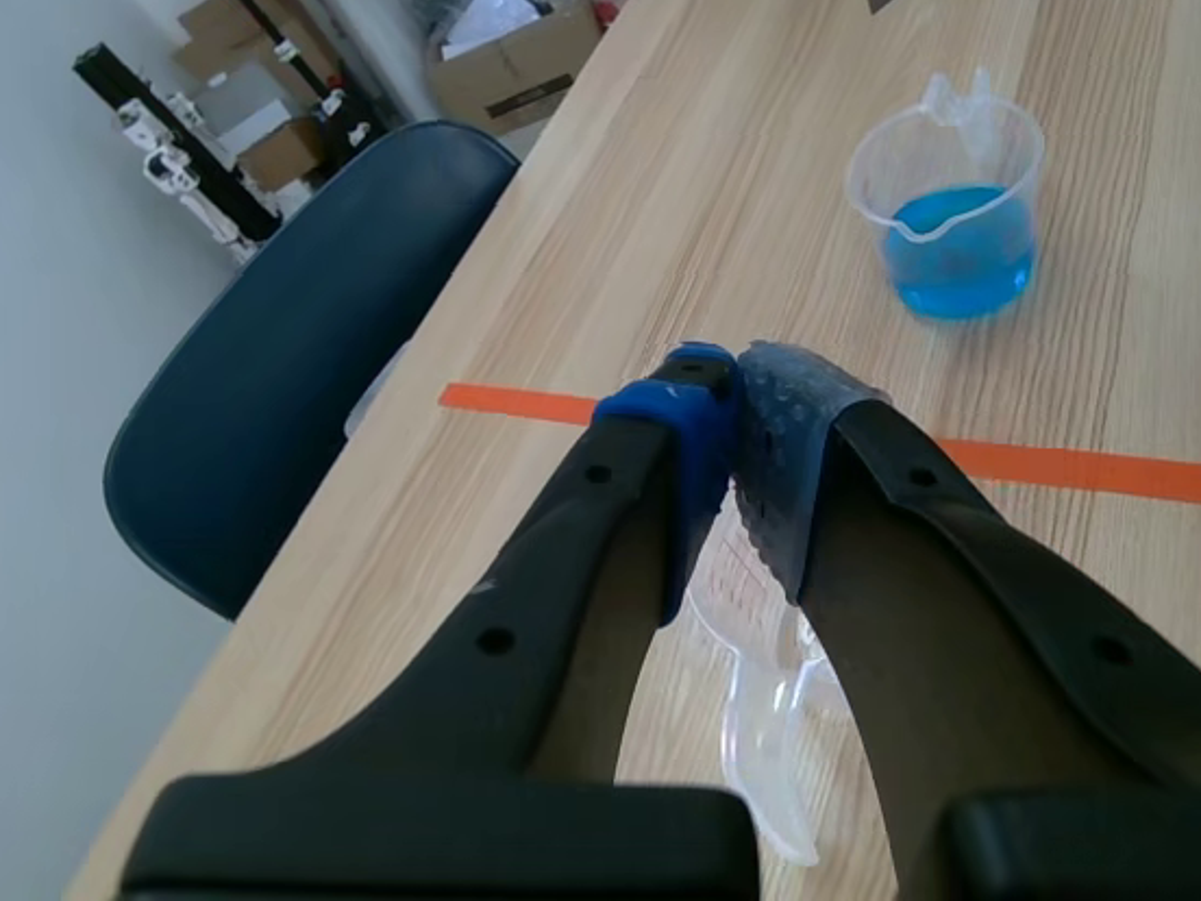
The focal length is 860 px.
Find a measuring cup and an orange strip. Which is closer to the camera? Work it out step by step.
Measuring cup: at (943, 177), depth ≈ 46.9 cm
Orange strip: at (1049, 466), depth ≈ 39.6 cm
Comparison: 39.6 < 46.9
Answer: orange strip
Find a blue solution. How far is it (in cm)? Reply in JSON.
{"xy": [973, 270], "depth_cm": 42.0}
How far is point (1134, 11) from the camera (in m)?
0.554
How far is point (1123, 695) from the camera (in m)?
0.060
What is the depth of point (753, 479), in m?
0.121
